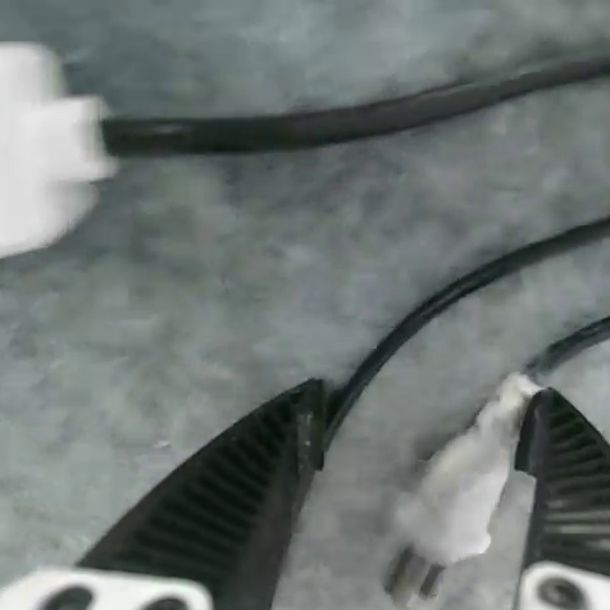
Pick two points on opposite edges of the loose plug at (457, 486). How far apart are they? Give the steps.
Real size ≈ 1.9 cm
Edges: (428, 461), (491, 515)
Size in the image = √((491 − 428)² + (515 − 461)²) = 83 px
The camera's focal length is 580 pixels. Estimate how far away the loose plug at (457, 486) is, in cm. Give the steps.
Depth = focal length × real size / size in the image = 580 × 1.9 / 83 = 13.3 cm
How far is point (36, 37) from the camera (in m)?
0.089
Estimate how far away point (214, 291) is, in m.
0.107
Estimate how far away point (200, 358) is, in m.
0.111
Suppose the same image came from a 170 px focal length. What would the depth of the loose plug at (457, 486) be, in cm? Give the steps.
Depth = focal length × real size / size in the image = 170 × 1.9 / 83 = 3.9 cm
